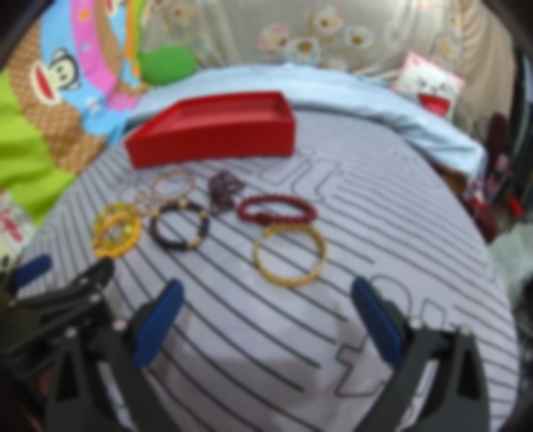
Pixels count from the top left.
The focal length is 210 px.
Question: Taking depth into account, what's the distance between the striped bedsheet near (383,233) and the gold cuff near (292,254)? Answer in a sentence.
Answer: The vector from the striped bedsheet near (383,233) to the gold cuff near (292,254) has a length of 0.093 m.

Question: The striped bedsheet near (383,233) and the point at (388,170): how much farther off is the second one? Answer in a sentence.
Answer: The extra depth of the point at (388,170) over the striped bedsheet near (383,233) is 0.077 m.

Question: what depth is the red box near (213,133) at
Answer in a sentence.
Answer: Seen from the camera, the red box near (213,133) lies at a depth of 0.236 m.

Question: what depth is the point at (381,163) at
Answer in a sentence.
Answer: The point at (381,163) lies at roughly 0.262 m from the camera.

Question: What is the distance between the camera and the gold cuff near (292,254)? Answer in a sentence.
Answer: Relative to the camera, the gold cuff near (292,254) sits at a depth of 0.163 m.

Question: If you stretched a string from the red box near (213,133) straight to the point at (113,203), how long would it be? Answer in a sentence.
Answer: The distance from the red box near (213,133) to the point at (113,203) is 0.160 m.

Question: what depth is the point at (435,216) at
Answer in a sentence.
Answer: The point at (435,216) sits 0.187 m from the camera.

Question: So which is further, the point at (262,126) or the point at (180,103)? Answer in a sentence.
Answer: Of the two, the point at (262,126) and the point at (180,103), the farther is the point at (180,103).

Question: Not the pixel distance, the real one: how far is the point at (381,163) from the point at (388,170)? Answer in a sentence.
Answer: Between the point at (381,163) and the point at (388,170), the distance is 0.017 m.

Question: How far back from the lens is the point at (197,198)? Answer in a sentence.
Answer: In camera coordinates, the point at (197,198) has a depth of 0.212 m.

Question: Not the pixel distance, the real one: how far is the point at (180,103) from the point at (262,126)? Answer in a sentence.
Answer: The distance from the point at (180,103) to the point at (262,126) is 0.309 m.

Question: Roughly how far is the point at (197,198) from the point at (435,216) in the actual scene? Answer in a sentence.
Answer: The estimated distance from the point at (435,216) to the point at (197,198) is 0.276 m.

